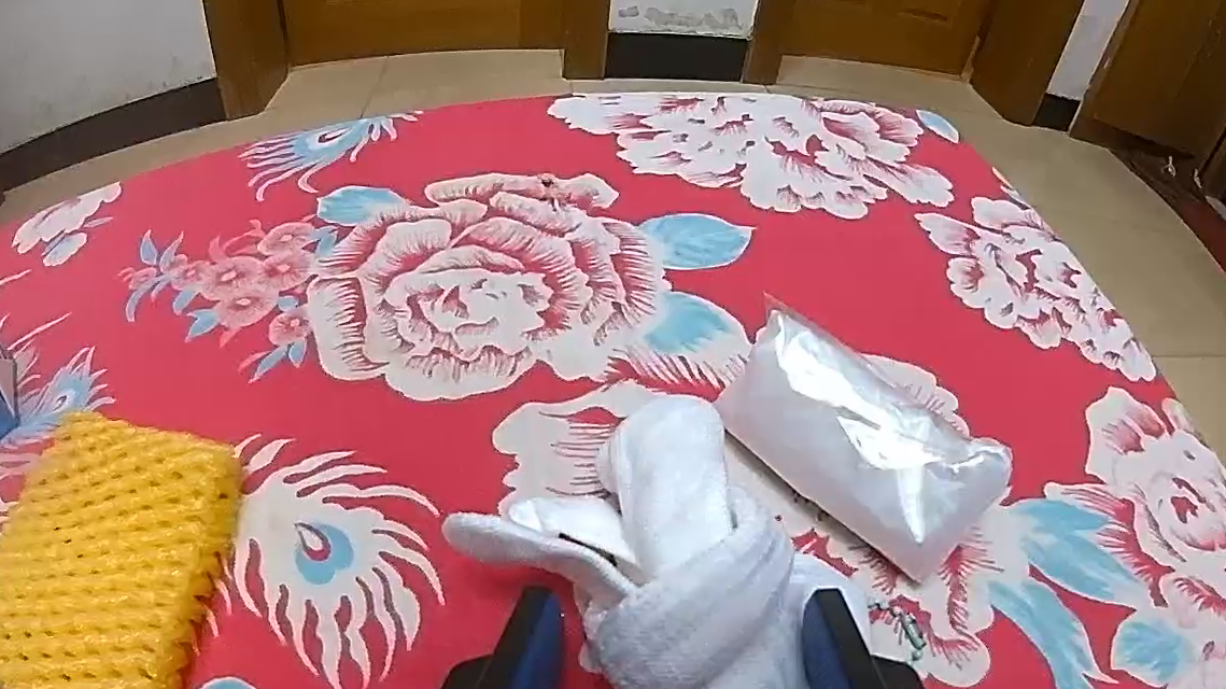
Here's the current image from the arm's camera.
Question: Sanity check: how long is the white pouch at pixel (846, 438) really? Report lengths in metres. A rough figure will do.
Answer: 0.06 metres.

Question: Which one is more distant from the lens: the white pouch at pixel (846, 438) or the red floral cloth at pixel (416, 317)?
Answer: The red floral cloth.

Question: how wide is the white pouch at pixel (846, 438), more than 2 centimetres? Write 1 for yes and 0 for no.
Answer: 1

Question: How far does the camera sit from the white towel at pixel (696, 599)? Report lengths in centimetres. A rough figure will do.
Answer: 11 centimetres.

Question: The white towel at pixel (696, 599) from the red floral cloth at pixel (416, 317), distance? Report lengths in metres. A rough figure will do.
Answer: 0.13 metres.

